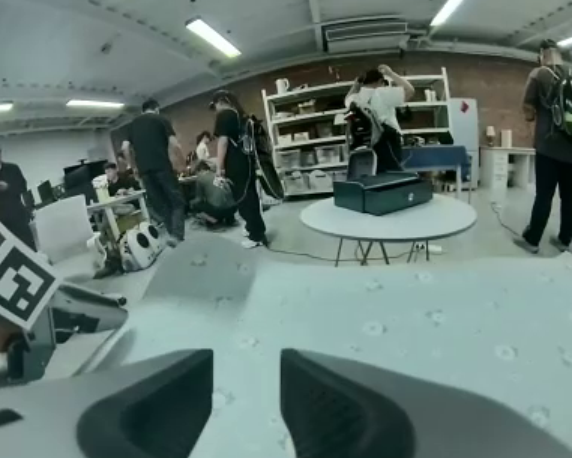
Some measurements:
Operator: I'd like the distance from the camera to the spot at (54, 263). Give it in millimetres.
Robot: 1149 mm
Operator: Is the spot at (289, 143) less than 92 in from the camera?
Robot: No
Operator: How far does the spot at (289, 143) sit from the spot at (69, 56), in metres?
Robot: 3.628 m
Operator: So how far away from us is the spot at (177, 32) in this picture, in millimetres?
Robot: 2365 mm
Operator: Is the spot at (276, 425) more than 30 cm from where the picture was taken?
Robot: No
